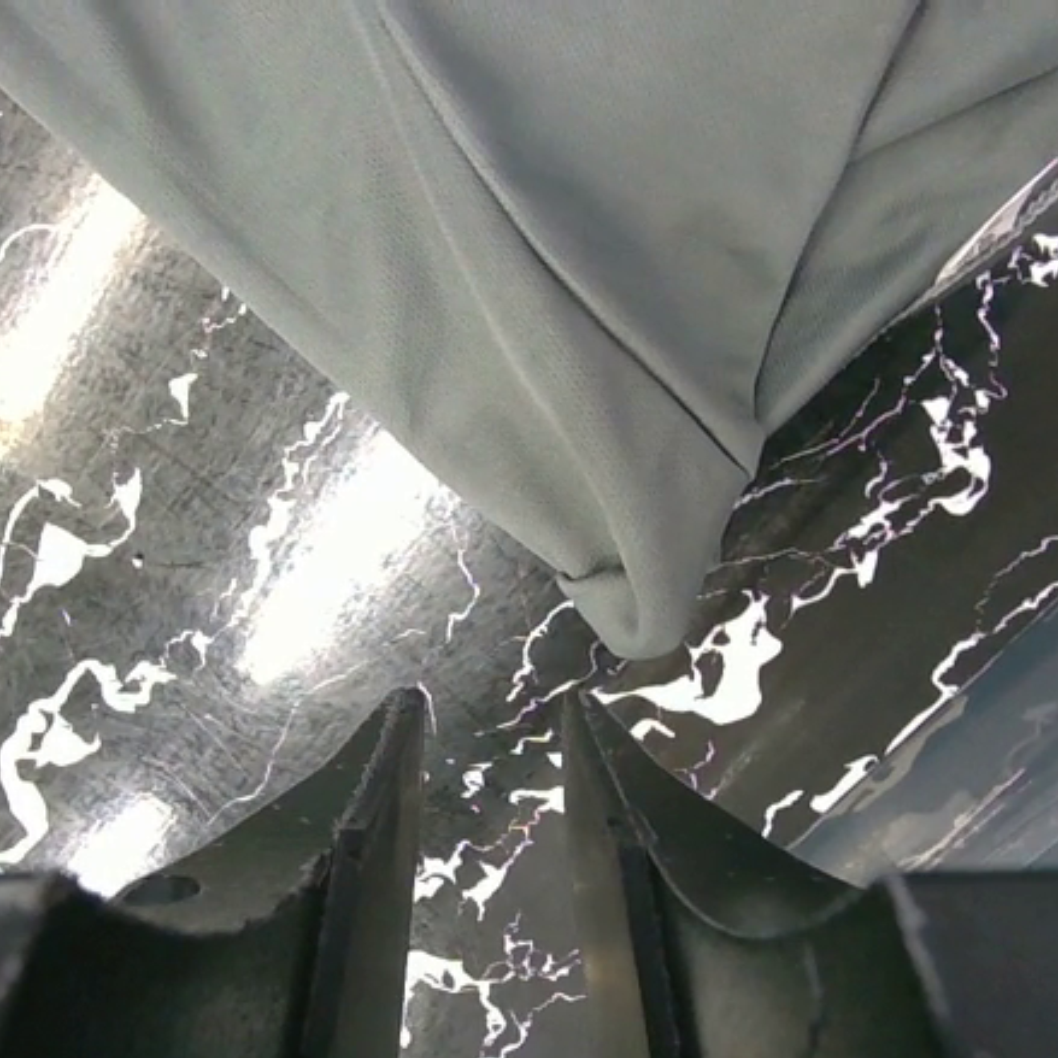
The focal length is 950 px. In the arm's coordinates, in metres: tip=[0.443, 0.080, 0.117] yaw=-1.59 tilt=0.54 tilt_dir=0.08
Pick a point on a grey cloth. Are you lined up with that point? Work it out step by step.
Grey cloth: at (591, 234)
Where the gripper would land: (516, 550)
Offset right in the image ≈ 0.018 m
Offset up in the image ≈ 0.073 m
Image right, in the arm's axes = (cos(yaw), sin(yaw)) = (cos(-1.59), sin(-1.59)) = (-0.019, -1.000)
Image up, in the arm's axes = (-sin(yaw), cos(yaw)) = (1.000, -0.019)
Move = offset right × image right + offset up × image up = 0.018 × (-0.019, -1.000) + 0.073 × (1.000, -0.019) = (0.073, -0.019) m
New position = tip + move = (0.443, 0.080) + (0.073, -0.019) = (0.516, 0.061) m
Length of the move = √(0.073² + (-0.019)²) = 0.075 m
Lined up (within 0.02 m)? 0.075 ≥ 0.02, so no
